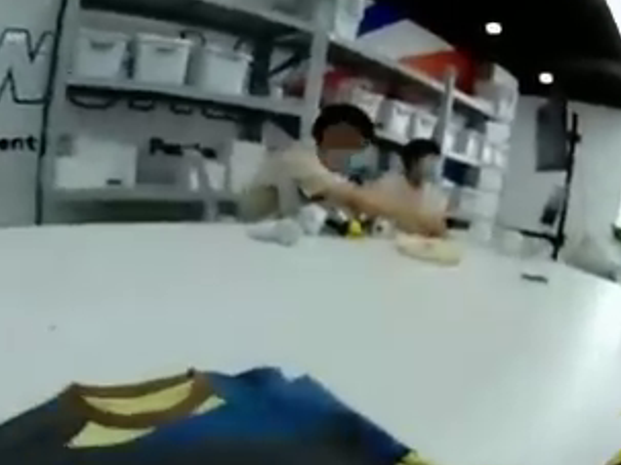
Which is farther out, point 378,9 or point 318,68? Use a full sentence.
Between point 378,9 and point 318,68, the more distant from the lens is point 378,9.
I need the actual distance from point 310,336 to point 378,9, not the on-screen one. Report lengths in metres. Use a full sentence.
The segment joining point 310,336 and point 378,9 has a length of 4.05 metres.
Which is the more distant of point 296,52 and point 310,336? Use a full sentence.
Of point 296,52 and point 310,336, the more distant from the viewpoint is point 296,52.
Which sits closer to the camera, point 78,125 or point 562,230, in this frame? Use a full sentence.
Of point 78,125 and point 562,230, nearest the camera position is point 562,230.
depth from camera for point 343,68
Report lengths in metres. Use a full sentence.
Seen from the camera, point 343,68 lies at a depth of 3.36 metres.
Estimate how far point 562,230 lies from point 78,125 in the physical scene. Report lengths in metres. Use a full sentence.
The estimated distance from point 562,230 to point 78,125 is 2.77 metres.
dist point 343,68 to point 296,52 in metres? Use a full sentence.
In the real scene, point 343,68 and point 296,52 are separated by 0.41 metres, point to point.
